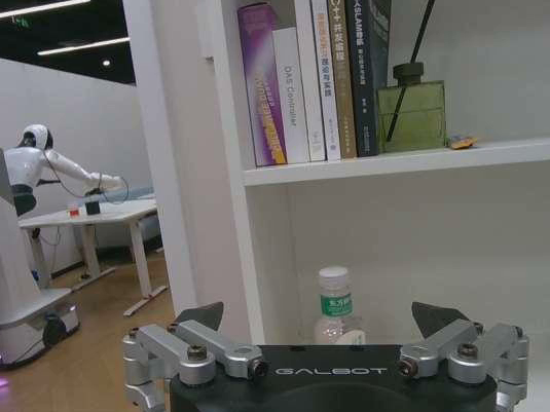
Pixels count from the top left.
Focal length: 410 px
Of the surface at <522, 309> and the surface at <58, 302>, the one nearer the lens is the surface at <522, 309>.
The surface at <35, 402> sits 2007 millimetres from the camera.
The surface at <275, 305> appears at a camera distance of 588 millimetres.
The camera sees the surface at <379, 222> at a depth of 700 millimetres.
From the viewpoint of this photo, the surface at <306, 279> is 748 millimetres away.
